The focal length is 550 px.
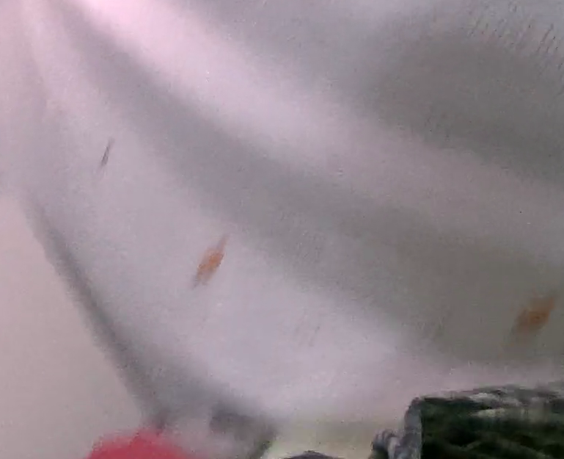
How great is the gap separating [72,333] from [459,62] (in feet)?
2.495

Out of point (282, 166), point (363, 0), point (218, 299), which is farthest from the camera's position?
point (218, 299)

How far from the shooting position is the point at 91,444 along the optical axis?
2.742 ft

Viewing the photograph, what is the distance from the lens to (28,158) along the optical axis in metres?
0.907

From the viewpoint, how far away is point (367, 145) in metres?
0.546

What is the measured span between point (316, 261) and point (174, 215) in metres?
0.232

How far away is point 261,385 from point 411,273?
0.940 ft

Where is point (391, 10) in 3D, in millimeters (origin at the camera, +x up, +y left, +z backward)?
(208, -92, -476)

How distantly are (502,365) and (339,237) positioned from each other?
236 mm

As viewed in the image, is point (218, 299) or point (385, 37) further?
point (218, 299)

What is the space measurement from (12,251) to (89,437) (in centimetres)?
34.9

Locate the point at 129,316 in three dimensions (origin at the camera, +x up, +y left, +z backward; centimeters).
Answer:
(-12.8, 24.7, -83.9)

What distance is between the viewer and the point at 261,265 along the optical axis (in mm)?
705

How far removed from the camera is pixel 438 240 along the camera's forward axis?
54.0 centimetres

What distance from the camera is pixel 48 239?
920mm

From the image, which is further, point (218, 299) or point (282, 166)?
point (218, 299)

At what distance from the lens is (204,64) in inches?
24.88

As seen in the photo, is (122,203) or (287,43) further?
(122,203)

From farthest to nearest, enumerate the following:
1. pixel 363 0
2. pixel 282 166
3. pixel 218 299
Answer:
pixel 218 299, pixel 282 166, pixel 363 0

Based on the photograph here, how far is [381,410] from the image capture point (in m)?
0.635

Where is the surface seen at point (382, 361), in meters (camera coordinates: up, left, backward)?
(-0.164, -0.124, -0.652)

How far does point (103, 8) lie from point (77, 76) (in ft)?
0.411

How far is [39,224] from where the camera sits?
0.926 m
